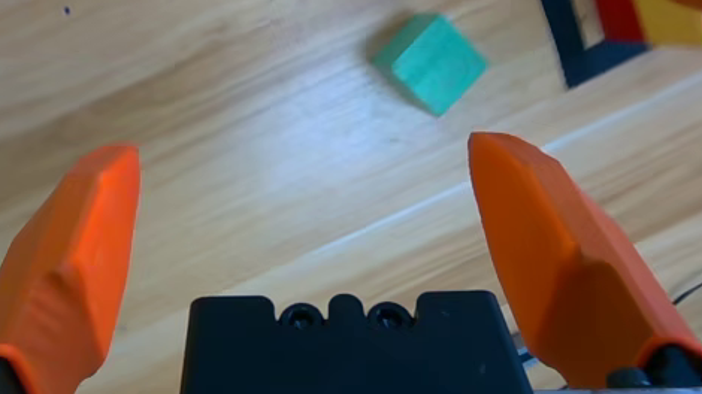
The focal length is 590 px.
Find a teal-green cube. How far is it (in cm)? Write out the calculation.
Position in the image: (427, 61)
Edges: (402, 91), (460, 33)
Apparent size = sqrt((460 - 402)^2 + (91 - 33)^2) = 82 px
Physical size ≈ 4.3 cm
Distance = focal length * physical size / apparent size = 590 * 4.3 / 82 = 30.9 cm
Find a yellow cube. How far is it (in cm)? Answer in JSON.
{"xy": [669, 24], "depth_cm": 30.3}
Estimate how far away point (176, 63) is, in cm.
33.9
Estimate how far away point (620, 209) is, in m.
0.38
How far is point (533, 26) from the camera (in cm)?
35.6
